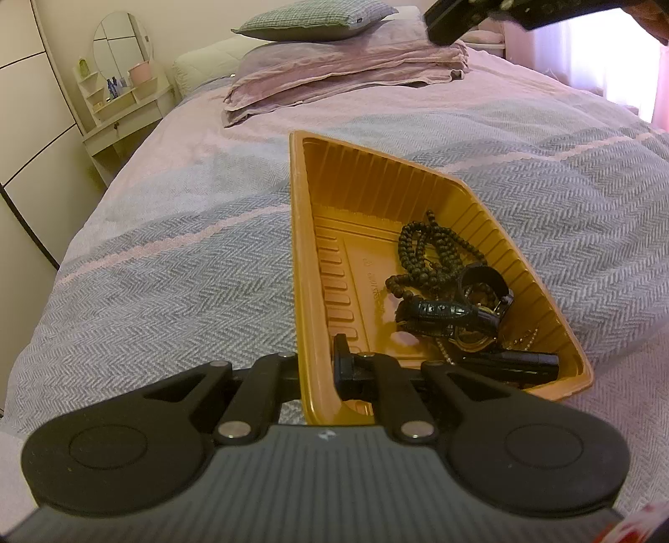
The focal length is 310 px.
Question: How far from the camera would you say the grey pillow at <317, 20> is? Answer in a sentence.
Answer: The grey pillow at <317, 20> has a depth from the camera of 64.9 centimeters.

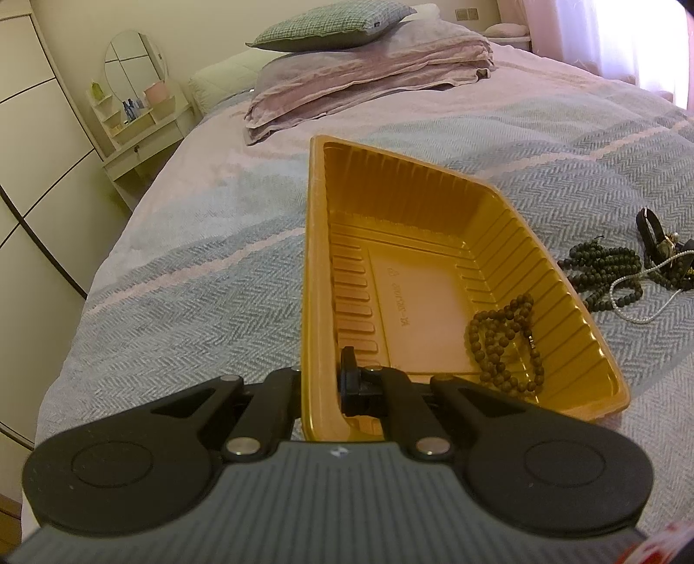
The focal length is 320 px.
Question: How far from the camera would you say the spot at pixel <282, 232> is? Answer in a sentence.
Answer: The spot at pixel <282, 232> has a depth from the camera of 43.1 centimeters.

